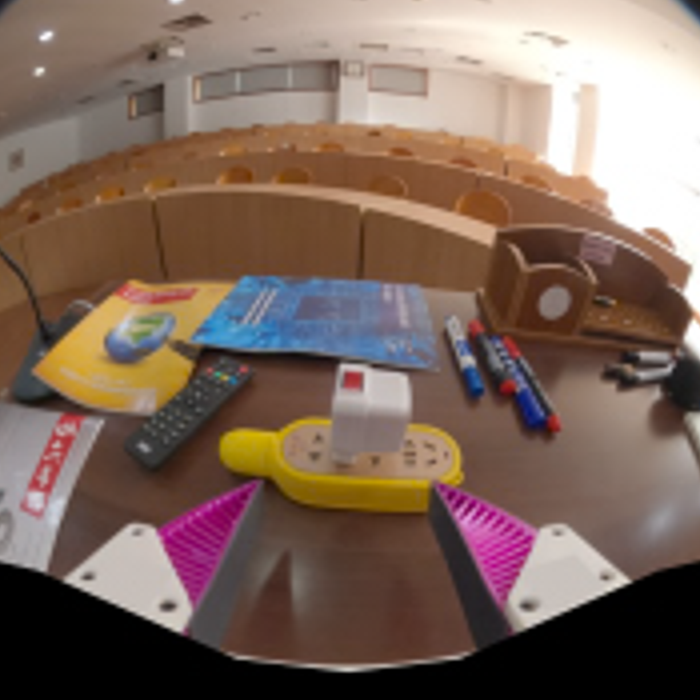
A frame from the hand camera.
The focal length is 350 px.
Q: Please tell me the depth of point (250, 330) as seen from the camera. A rough figure will do.
A: About 41 centimeters
Q: hey which is further back, point (582, 438) or point (442, 450)
A: Point (582, 438)
Q: Tell me the distance from the viewpoint to point (350, 546). A rough figure will do.
A: About 22 centimeters
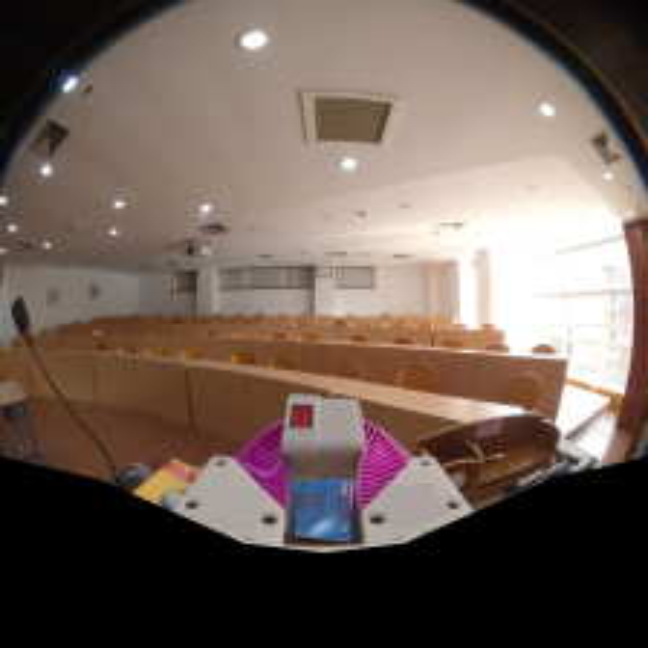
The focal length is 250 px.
Q: Please tell me the depth of point (487, 247) as seen from the camera. A rough figure will do.
A: About 429 centimeters
Q: hey which is further back, point (134, 444) or point (154, 258)
A: Point (154, 258)
Q: Tell me the distance from the viewpoint to point (397, 308). A rough figure will do.
A: About 702 centimeters
